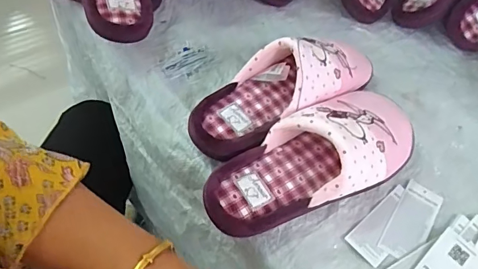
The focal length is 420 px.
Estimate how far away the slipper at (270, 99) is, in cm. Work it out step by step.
Edges: (191, 141), (354, 49)
Actual size parallel to the image plane ~ 20.9 cm
Apparent size = sqrt((354 - 191)**2 + (141 - 49)**2) = 187 px
Distance from the camera = focal length * actual size / apparent size = 420 * 20.9 / 187 = 46.9 cm
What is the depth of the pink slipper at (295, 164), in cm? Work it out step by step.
Edges: (203, 205), (411, 122)
Actual size parallel to the image plane ~ 22.3 cm
Apparent size = sqrt((411 - 203)**2 + (205 - 122)**2) = 224 px
Distance from the camera = focal length * actual size / apparent size = 420 * 22.3 / 224 = 41.8 cm
